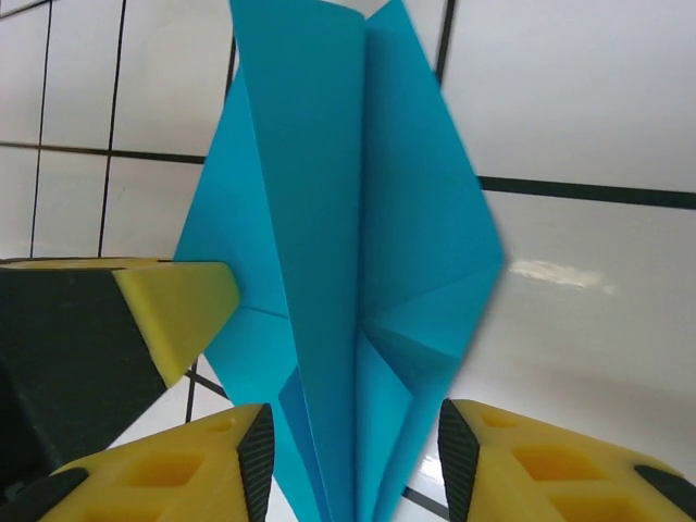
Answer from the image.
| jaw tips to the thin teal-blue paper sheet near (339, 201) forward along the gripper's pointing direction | 52 mm. |
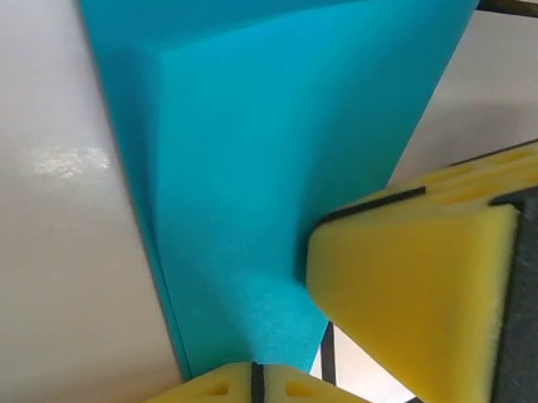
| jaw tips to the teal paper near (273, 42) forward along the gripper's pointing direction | 24 mm. |
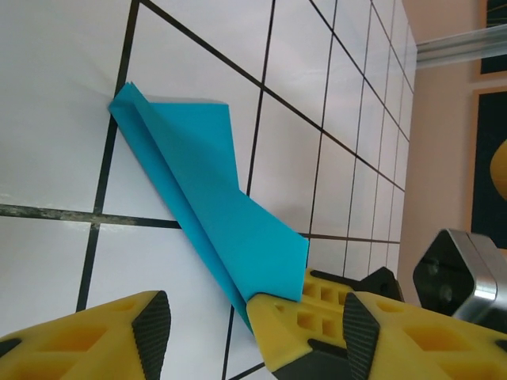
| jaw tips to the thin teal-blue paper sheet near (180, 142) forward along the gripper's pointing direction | 81 mm. |
